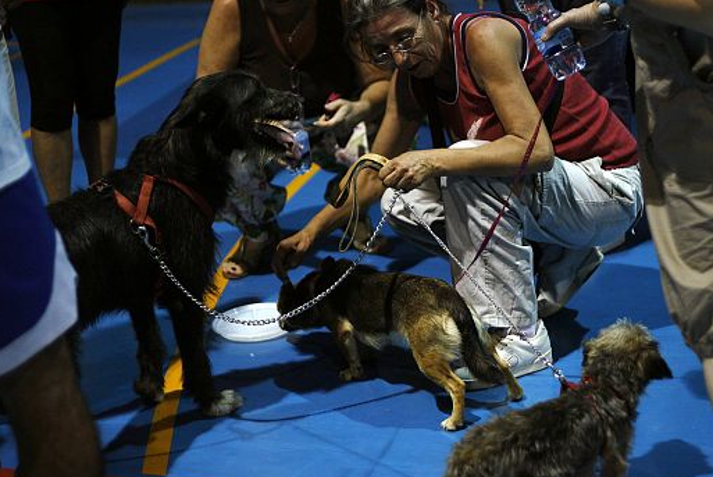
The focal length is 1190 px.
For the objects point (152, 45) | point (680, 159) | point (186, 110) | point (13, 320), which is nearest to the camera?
point (13, 320)

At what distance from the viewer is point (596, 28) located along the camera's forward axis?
8.63 ft

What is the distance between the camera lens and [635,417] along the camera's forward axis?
2.87 metres

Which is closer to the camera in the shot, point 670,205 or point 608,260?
point 670,205

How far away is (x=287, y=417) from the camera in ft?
11.5

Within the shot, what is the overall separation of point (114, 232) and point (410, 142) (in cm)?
108

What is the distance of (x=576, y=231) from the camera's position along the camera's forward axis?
3696mm

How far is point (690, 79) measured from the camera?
85.3 inches

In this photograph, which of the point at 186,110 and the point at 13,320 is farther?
the point at 186,110

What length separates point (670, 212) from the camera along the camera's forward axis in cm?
228

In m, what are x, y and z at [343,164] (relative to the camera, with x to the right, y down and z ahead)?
(-0.05, -0.29, 4.73)

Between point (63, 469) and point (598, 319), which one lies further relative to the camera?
point (598, 319)

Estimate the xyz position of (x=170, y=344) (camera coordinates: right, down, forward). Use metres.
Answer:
(-0.64, 0.36, 4.09)

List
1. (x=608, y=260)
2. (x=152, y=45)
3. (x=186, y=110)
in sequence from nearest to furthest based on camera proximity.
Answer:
(x=186, y=110), (x=608, y=260), (x=152, y=45)

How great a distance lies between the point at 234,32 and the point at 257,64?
0.15 metres

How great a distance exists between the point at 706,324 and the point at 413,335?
1246 mm

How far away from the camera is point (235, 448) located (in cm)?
335

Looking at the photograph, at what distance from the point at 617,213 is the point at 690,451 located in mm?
897

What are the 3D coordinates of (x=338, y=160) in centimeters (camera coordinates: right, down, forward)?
(-7, -31, 471)

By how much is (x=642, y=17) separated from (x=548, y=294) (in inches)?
71.6

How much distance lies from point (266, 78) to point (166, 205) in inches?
47.0

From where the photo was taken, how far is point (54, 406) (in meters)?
1.95

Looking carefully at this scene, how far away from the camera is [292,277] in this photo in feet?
14.8
